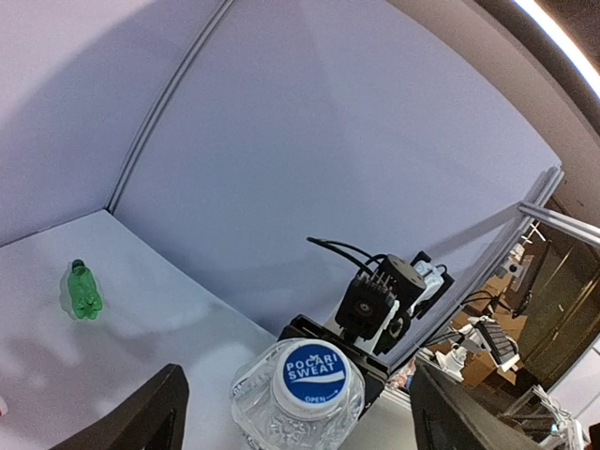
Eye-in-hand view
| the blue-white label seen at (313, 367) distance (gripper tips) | 23 millimetres |
